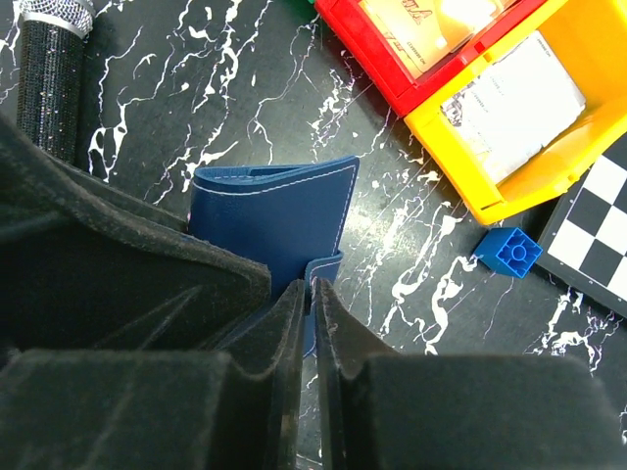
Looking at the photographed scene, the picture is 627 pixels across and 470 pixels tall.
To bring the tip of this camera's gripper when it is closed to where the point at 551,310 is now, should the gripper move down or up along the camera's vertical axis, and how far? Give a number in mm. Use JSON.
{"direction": "down", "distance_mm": 52}

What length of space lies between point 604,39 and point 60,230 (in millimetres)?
422

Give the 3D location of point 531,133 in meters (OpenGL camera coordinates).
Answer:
(0.202, 0.098, -0.354)

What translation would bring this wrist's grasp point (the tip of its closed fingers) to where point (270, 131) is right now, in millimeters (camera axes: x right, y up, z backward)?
(-37, 115, -193)

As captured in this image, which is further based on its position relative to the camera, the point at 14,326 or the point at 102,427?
the point at 14,326

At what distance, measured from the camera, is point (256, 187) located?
0.108 metres

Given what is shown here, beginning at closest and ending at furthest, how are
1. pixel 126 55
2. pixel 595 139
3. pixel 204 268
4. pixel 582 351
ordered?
1. pixel 204 268
2. pixel 595 139
3. pixel 126 55
4. pixel 582 351

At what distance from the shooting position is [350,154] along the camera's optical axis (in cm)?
35.1

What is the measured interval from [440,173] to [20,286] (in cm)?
34.9

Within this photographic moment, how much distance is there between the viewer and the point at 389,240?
1.174 feet

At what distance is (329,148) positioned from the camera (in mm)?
349

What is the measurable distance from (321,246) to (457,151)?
0.705ft

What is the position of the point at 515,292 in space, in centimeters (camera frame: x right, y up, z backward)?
(19.8, -5.2, -37.5)

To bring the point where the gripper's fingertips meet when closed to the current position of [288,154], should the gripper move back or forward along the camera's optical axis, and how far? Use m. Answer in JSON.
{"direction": "forward", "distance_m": 0.195}

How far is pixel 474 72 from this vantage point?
0.926 feet

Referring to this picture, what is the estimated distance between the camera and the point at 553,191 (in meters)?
0.295

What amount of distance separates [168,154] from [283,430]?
1.029 feet

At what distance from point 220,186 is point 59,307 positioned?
0.155 ft

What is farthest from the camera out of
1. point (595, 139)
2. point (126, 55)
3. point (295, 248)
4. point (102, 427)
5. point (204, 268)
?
point (126, 55)

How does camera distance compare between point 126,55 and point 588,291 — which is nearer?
point 126,55

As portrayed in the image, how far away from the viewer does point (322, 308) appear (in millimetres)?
113

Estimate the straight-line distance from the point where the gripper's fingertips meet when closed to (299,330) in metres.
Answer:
0.043

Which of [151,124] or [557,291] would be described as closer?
[151,124]

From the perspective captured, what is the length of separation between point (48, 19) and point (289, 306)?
310 millimetres

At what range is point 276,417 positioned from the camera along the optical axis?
2.12 inches

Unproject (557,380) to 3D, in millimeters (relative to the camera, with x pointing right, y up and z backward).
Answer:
(21, -12, -33)

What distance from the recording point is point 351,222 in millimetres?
353
